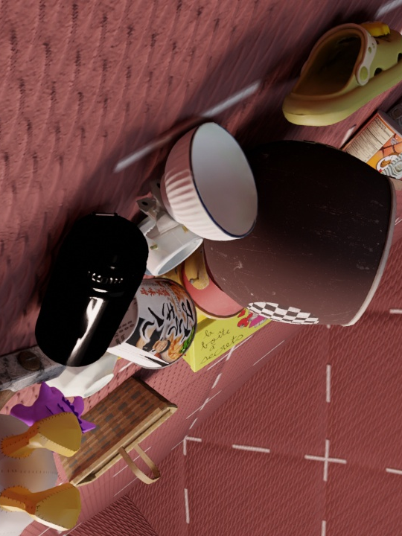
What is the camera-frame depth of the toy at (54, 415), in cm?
86.6
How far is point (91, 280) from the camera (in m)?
0.662
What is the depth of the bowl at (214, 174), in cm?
68.6
